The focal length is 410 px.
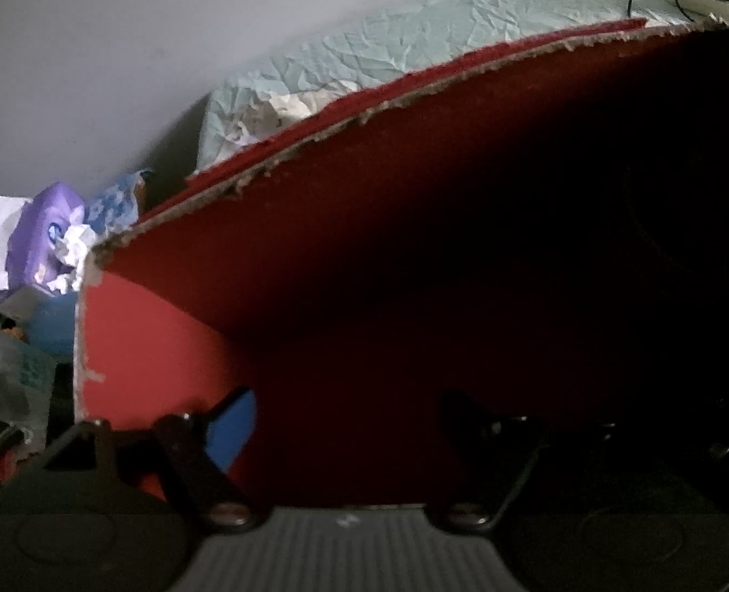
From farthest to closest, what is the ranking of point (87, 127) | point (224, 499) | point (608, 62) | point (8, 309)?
1. point (87, 127)
2. point (8, 309)
3. point (608, 62)
4. point (224, 499)

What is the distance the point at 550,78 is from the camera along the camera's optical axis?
0.12m

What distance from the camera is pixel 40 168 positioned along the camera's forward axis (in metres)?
0.45

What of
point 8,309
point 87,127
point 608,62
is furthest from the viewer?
point 87,127

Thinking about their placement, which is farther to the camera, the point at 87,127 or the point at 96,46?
the point at 87,127

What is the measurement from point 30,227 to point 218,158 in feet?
0.84

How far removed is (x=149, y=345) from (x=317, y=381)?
9.7cm

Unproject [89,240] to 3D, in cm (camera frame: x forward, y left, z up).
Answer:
(37.5, 30.9, 6.3)

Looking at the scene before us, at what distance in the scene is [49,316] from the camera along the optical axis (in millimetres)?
332

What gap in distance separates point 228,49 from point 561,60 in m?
0.43

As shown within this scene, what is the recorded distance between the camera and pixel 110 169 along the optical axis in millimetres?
503

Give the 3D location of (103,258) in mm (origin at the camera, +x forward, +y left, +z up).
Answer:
(126, 96, 14)

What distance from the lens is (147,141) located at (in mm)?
485

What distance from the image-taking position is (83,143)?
1.467 ft

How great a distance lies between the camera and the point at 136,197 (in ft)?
1.34

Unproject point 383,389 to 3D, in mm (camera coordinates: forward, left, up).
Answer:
(202, -10, -48)

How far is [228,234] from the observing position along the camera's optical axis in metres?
0.14

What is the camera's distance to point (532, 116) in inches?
5.24

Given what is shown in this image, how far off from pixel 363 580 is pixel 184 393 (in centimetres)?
13.7

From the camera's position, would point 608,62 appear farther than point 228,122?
No

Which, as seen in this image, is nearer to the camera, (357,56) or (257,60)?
(357,56)

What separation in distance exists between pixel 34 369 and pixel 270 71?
422 millimetres

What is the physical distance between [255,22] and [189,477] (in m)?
0.49
